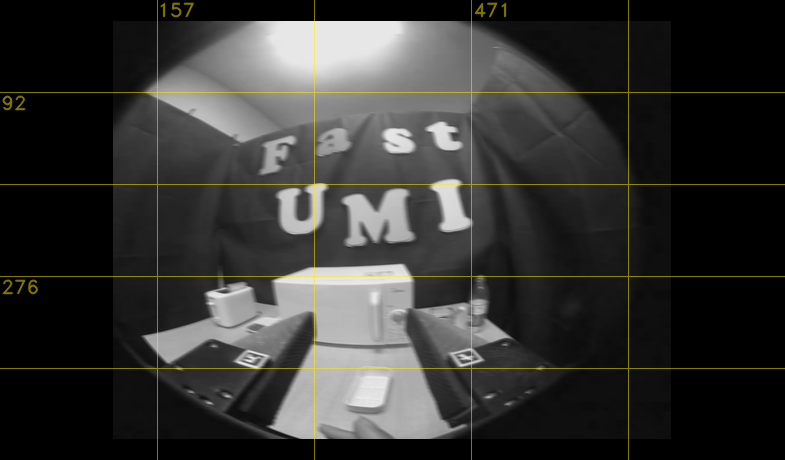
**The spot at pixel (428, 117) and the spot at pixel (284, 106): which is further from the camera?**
spot at pixel (284, 106)

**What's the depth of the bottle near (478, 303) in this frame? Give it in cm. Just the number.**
48.3

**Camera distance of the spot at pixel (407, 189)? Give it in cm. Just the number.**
95.0

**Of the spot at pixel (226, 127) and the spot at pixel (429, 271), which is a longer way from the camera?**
spot at pixel (226, 127)

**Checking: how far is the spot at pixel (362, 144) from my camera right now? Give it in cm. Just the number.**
102.2

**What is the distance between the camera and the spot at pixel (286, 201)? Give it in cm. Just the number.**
93.9

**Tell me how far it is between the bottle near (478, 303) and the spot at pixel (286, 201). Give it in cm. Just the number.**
105.7

